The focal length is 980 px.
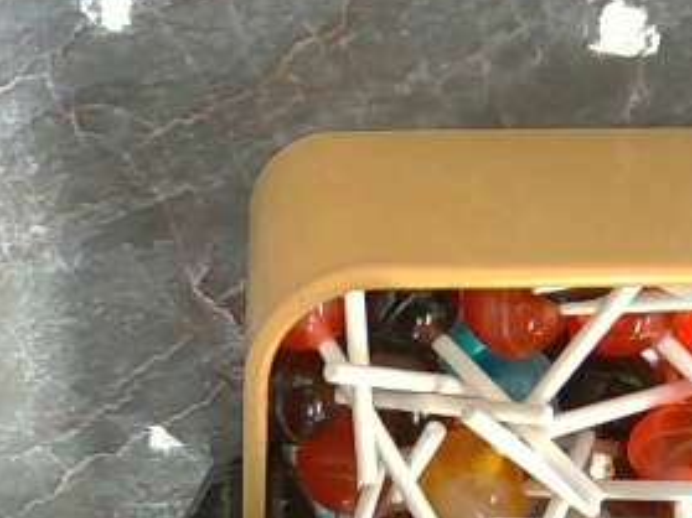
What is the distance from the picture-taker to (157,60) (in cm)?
12.7

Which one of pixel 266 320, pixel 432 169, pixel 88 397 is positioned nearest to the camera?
pixel 266 320

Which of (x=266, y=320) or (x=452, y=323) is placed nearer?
(x=266, y=320)

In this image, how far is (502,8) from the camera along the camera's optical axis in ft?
0.42

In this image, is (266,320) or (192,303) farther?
(192,303)

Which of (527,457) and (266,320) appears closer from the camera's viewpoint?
(266,320)

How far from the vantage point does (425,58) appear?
0.429 feet

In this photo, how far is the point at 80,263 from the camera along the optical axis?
0.14 meters

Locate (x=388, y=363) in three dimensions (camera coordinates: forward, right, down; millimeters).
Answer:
(132, 6, 14)

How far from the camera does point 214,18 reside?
12.6 centimetres

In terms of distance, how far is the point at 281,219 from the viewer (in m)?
0.11

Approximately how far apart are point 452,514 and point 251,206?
0.05 metres

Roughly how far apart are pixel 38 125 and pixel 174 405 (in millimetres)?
46

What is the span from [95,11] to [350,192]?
41mm

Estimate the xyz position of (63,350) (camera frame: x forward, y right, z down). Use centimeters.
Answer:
(14.1, -4.2, 1.4)

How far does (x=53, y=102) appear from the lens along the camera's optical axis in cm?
12.8

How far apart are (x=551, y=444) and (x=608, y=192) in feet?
0.12

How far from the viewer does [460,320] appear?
13.4 cm

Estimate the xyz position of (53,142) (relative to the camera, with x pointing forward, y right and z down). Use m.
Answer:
(0.130, -0.039, -0.016)

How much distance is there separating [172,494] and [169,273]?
3.8 cm

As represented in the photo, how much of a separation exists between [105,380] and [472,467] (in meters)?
0.06

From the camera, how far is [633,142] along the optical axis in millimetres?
131

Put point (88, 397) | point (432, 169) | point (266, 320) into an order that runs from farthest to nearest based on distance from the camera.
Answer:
1. point (88, 397)
2. point (432, 169)
3. point (266, 320)
